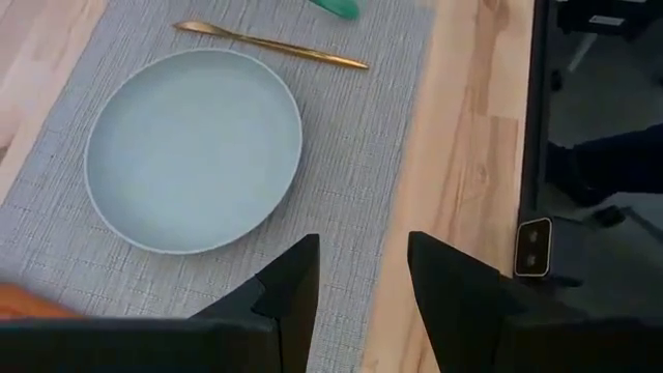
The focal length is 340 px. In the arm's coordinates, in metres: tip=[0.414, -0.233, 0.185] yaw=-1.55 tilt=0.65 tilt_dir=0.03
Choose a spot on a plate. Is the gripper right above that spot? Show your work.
Plate: at (194, 145)
Spot straight below the gripper: (349, 276)
Error right in the image ≈ -0.146 m
Error up in the image ≈ 0.121 m
Image right, in the arm's axes = (cos(yaw), sin(yaw)) = (cos(-1.55), sin(-1.55)) = (0.021, -1.000)
Image up, in the arm's axes = (-sin(yaw), cos(yaw)) = (1.000, 0.021)
Move = error right * image right + error up * image up = -0.146 * (0.021, -1.000) + 0.121 * (1.000, 0.021) = (0.118, 0.149) m
Goal = tip + move = (0.414, -0.233) + (0.118, 0.149) = (0.532, -0.084) m
Length of the move = sqrt(0.118^2 + 0.149^2) = 0.190 m
Lined up (within 0.02 m)? 0.190 >= 0.02, so no
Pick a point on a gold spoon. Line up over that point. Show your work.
Gold spoon: at (203, 27)
Spot straight below the gripper: (349, 276)
Error right in the image ≈ -0.154 m
Error up in the image ≈ 0.262 m
Image right, in the arm's axes = (cos(yaw), sin(yaw)) = (cos(-1.55), sin(-1.55)) = (0.021, -1.000)
Image up, in the arm's axes = (-sin(yaw), cos(yaw)) = (1.000, 0.021)
Move = error right * image right + error up * image up = -0.154 * (0.021, -1.000) + 0.262 * (1.000, 0.021) = (0.259, 0.160) m
Goal = tip + move = (0.414, -0.233) + (0.259, 0.160) = (0.673, -0.073) m
Length of the move = sqrt(0.259^2 + 0.160^2) = 0.304 m
Lined up already (within 0.02 m)? 0.304 >= 0.02, so no
